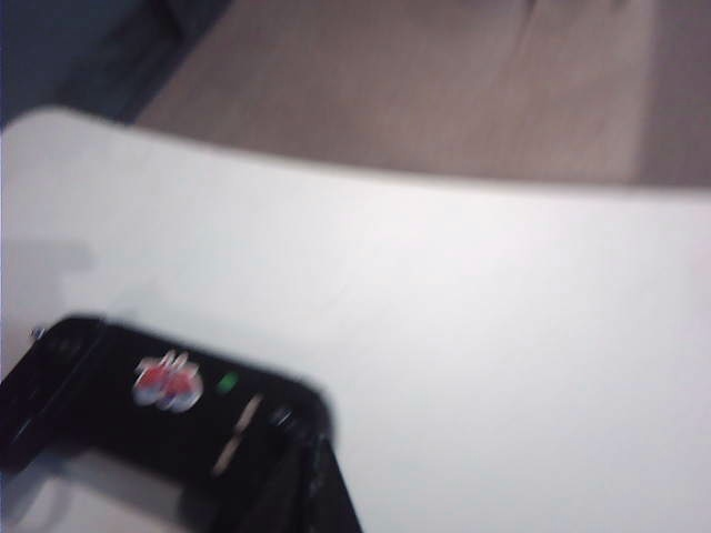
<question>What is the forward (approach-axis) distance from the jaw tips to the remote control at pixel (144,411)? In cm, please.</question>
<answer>approx. 15.2cm</answer>
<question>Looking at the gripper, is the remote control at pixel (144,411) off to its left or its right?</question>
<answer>left</answer>
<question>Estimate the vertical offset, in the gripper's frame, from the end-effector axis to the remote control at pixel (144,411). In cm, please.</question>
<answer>down by 15.6cm</answer>
